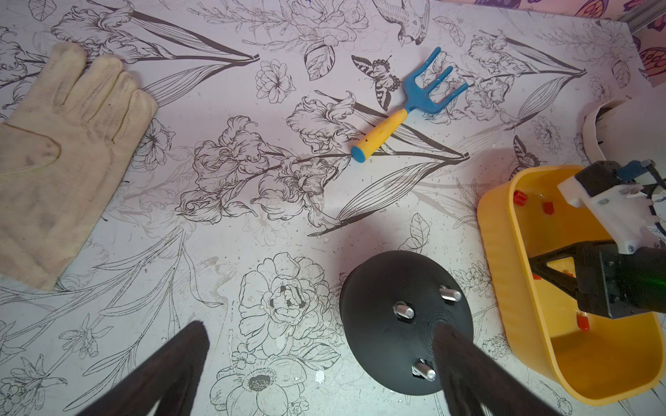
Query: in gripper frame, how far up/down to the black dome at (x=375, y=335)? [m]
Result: down by 0.082 m
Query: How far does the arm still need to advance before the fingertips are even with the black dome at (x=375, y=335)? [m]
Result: approx. 0.059 m
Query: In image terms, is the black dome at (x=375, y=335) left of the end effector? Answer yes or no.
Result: no
